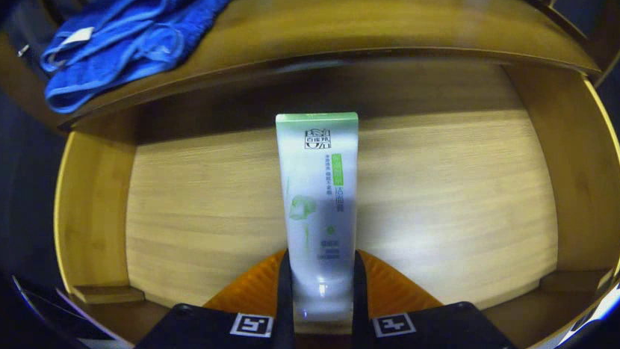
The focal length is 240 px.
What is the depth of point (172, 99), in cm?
27.7
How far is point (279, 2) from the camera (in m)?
0.15
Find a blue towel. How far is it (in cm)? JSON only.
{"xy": [149, 22], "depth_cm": 10.6}
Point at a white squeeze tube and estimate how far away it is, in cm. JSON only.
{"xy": [317, 136], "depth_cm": 10.2}
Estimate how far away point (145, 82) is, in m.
0.13
